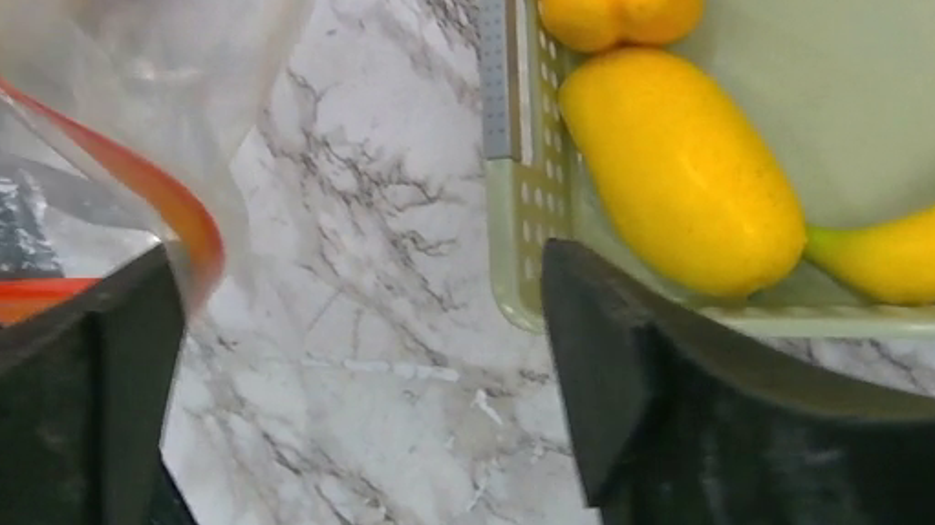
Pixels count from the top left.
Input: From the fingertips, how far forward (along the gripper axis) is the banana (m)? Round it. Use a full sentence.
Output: Looking down the gripper's axis, the fingertips are behind the banana by 0.05 m.
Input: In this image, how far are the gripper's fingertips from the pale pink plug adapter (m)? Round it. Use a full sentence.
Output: I can't answer that: there isn't a pale pink plug adapter in the photo.
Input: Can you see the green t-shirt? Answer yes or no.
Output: no
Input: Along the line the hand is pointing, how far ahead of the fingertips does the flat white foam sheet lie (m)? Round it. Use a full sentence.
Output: I don't see the flat white foam sheet anywhere in the frame.
